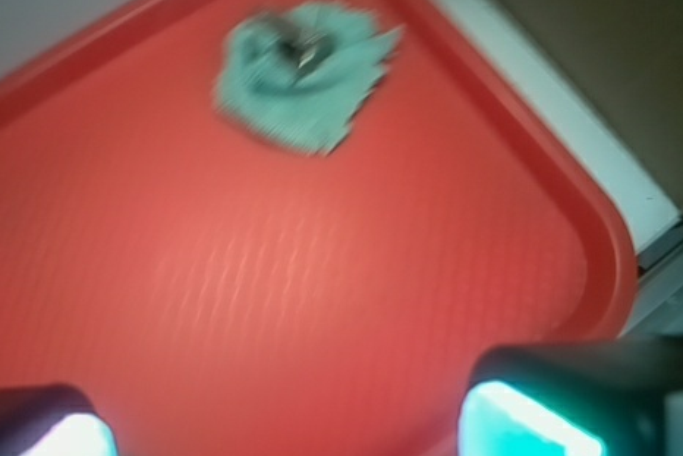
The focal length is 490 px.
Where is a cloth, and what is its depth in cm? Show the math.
Position in the image: (298, 84)
Endpoints: (231, 32), (365, 99)
Size in the image = √((365 − 231)² + (99 − 32)²) = 150 px
Real size ≈ 8.6 cm
Depth = focal length × real size ÷ size in the image = 490 × 8.6 ÷ 150 = 28.1 cm
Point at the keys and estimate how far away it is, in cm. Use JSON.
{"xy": [292, 46], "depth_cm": 26.5}
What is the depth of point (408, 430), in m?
0.228
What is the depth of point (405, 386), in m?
0.233
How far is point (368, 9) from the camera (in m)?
0.288
